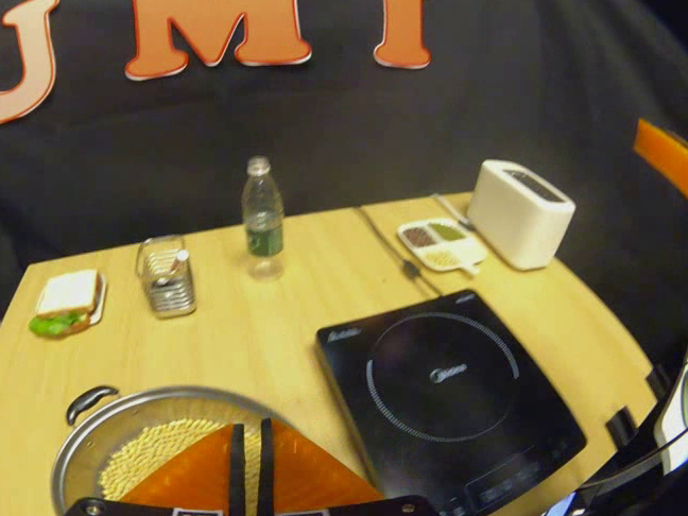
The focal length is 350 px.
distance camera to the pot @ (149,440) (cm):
26.4
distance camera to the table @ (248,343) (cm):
45.1
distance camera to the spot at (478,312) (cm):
45.5
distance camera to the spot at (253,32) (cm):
50.7
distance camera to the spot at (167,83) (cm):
51.0
